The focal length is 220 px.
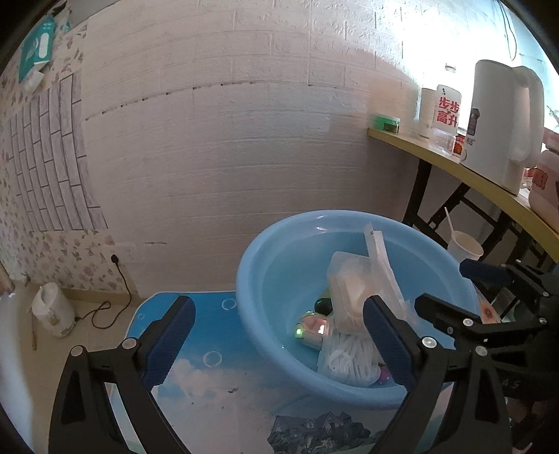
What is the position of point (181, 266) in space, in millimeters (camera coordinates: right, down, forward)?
(-362, 110, 733)

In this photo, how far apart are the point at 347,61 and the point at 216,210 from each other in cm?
58.3

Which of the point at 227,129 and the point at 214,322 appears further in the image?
the point at 227,129

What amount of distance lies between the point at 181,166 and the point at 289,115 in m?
0.325

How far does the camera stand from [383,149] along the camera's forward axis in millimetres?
576

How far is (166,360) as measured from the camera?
70 mm

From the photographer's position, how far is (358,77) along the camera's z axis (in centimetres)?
44.5

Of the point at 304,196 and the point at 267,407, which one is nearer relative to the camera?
the point at 267,407

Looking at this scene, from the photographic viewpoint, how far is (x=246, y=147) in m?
0.536

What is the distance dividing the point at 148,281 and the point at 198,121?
0.653 metres

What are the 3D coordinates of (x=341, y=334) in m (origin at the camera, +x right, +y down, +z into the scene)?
(0.057, 0.090, 0.178)

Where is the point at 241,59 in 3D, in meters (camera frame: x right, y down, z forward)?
(-0.093, -0.441, 0.396)

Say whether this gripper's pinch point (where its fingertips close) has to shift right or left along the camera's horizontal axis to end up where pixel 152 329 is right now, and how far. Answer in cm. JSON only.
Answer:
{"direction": "left", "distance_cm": 5.3}

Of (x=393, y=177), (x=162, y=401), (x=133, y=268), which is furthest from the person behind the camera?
(x=133, y=268)

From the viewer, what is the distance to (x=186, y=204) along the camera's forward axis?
0.601 meters

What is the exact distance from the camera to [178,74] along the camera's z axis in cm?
38.8

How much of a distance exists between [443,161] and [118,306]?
1.295 m

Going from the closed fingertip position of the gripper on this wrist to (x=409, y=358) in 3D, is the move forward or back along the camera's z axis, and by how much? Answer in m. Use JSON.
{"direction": "back", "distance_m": 0.071}

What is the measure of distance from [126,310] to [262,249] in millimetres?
971

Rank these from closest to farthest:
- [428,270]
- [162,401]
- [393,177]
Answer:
[162,401] → [428,270] → [393,177]

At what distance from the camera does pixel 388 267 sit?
0.778 feet

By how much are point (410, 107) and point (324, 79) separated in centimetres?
30.1

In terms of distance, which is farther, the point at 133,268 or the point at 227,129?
the point at 133,268

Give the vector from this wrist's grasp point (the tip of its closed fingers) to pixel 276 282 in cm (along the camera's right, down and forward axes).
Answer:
(-0.2, 1.6, 10.3)

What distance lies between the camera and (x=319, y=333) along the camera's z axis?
202 mm

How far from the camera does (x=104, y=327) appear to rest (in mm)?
690

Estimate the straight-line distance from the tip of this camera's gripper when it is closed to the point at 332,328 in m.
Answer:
0.088
